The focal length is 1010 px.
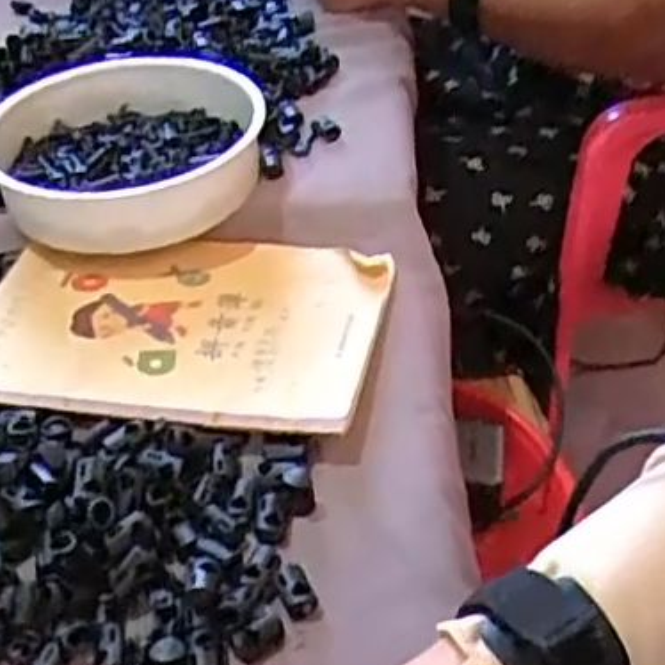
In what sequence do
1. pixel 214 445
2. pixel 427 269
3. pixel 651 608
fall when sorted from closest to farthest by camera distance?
1. pixel 651 608
2. pixel 214 445
3. pixel 427 269

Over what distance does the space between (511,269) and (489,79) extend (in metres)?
0.168

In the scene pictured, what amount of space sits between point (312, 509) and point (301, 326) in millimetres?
113

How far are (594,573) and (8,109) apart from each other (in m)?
0.464

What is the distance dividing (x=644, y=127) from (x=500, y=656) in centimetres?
56.9

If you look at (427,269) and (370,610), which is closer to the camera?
(370,610)

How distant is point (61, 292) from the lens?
1.809 ft

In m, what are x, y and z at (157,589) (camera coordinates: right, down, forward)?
(-0.068, 0.100, 0.399)

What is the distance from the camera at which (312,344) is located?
1.661 feet

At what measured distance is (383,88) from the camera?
2.345 feet

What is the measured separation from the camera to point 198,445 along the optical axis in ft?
1.480

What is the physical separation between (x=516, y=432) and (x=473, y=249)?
18.1 centimetres

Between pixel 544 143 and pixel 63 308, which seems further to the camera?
pixel 544 143

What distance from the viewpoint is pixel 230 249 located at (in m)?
0.575

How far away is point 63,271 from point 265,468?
19.2cm

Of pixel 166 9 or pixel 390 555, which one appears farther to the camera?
pixel 166 9

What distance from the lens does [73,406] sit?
0.481m

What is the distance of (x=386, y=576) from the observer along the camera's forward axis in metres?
0.403

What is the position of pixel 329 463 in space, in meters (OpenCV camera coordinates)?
(-0.001, 0.059, 0.463)

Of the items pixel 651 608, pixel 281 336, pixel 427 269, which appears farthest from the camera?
pixel 427 269

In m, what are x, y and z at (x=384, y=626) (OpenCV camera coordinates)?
(0.020, 0.112, 0.390)

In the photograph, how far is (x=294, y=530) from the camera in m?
0.429

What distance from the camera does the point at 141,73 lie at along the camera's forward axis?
2.161 ft
